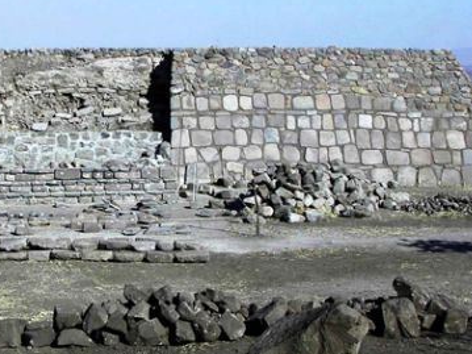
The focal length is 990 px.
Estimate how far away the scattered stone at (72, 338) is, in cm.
939.1
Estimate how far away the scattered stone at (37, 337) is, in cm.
944.5
